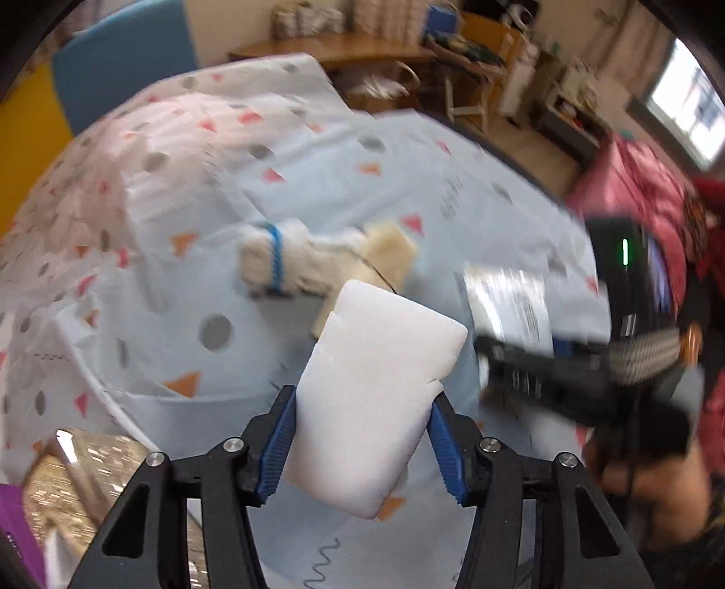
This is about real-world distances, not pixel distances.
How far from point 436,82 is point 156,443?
1923 millimetres

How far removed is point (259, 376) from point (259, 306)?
59 millimetres

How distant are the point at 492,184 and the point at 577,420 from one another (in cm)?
33.0

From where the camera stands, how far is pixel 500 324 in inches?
7.69

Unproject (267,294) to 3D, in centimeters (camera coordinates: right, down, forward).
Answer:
(-8.0, -1.9, 23.0)

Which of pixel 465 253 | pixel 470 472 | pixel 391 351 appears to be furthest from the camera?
pixel 465 253

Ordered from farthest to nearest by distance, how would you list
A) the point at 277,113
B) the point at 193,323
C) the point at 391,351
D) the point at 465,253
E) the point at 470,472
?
the point at 277,113 → the point at 465,253 → the point at 193,323 → the point at 391,351 → the point at 470,472

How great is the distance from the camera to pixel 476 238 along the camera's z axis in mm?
274

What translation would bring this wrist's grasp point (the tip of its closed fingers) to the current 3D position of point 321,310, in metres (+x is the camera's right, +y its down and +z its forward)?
(-0.030, -0.040, 0.092)

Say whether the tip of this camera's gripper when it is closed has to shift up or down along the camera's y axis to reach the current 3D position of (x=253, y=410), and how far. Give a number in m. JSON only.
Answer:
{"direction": "down", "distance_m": 0.036}

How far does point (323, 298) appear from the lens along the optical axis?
9.14 inches

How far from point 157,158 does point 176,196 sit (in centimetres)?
6.9

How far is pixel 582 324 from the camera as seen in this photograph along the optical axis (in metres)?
0.242

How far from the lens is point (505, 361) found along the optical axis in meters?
0.135

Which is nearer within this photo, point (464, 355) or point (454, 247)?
point (464, 355)

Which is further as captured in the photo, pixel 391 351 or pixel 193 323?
pixel 193 323

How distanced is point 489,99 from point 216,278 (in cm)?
189.3

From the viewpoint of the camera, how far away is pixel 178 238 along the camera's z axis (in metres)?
0.227

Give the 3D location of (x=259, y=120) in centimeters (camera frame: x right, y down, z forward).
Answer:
(-14.4, -28.2, 30.8)

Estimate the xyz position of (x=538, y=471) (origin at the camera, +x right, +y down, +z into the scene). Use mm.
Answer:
(54, 47, 62)

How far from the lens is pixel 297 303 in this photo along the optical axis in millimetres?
229

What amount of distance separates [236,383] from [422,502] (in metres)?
0.170

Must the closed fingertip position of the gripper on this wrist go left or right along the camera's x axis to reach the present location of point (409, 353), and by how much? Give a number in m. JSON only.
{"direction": "right", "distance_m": 0.020}

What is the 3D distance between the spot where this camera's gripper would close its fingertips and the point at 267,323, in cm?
12.1

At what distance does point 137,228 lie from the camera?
7.79 inches

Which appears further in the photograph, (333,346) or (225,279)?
(225,279)

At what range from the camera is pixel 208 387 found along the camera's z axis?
19.4 cm
